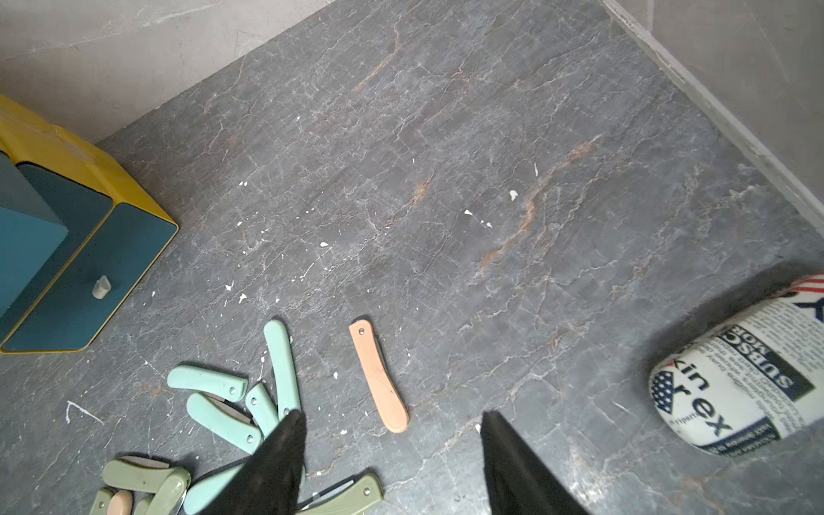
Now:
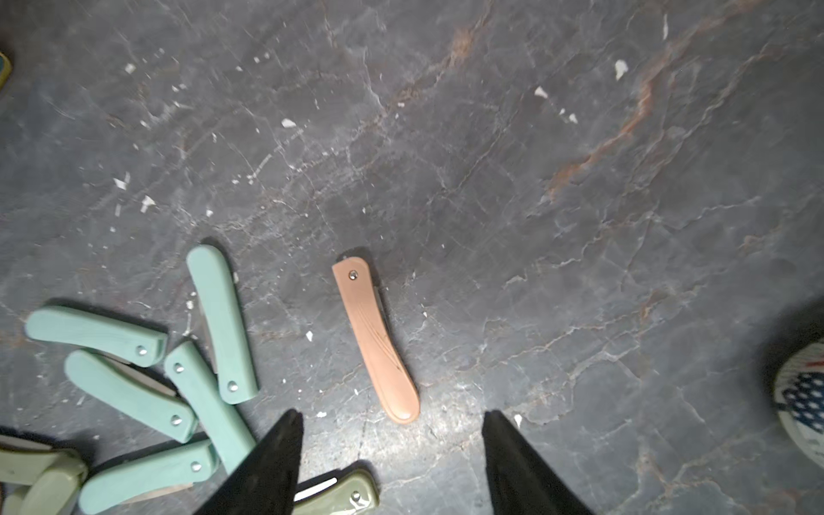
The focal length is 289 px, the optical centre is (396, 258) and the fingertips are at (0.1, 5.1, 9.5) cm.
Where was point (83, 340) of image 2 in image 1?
[198, 386]
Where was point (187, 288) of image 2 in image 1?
[262, 348]
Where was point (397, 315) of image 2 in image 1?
[391, 357]
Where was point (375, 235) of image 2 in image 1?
[375, 305]
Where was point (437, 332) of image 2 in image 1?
[417, 367]
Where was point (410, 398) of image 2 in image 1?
[401, 416]
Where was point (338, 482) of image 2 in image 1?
[354, 482]
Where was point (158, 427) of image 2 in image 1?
[238, 444]
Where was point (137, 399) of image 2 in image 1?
[227, 425]
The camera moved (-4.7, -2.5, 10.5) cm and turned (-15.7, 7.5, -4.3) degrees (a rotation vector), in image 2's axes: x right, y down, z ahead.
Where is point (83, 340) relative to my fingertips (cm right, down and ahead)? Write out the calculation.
In image 1: (198, 386)
Lens distortion: small
With the camera's turn undone = (198, 386) rotated by (15.7, -7.5, 4.3) degrees = (148, 291)
Parallax in x = 148 - 83 = 65 px
Pixels from centre = 148 - 396 = -248 px
Depth = (focal length * move right - pixels from centre * move ahead) / parallax = (289 * (-4.7) - (-248) * 10.5) / 65 = (-1358.3 - (-2604)) / 65 = 1245.7 / 65 = 19.2 cm
Right of the camera ≈ -20.8 cm
Down from the camera ≈ 5.1 cm
From the fingertips = (right, down, depth) - fingertips = (-20.8, 5.1, 19.2) - (0.1, 5.1, 9.5) = (-20.9, 0.0, 9.7) cm
Would the fingertips close on that exact spot? no
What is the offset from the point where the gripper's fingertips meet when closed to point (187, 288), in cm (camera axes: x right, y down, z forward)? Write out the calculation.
In image 1: (262, 348)
Lens distortion: small, but non-square pixels can throw off triangulation
Estimated depth ≈ 19.5 cm
Right of the camera = (x - centre x) * depth / focal length = (187 - 396) * 19.5 / 289 = -14.1 cm
Down from the camera = (y - centre y) * depth / focal length = (288 - 258) * 19.5 / 289 = 2.0 cm
From the fingertips = (right, down, depth) - fingertips = (-14.1, 2.0, 19.5) - (0.1, 5.1, 9.5) = (-14.2, -3.1, 10.0) cm
Would the fingertips close on that exact spot? no
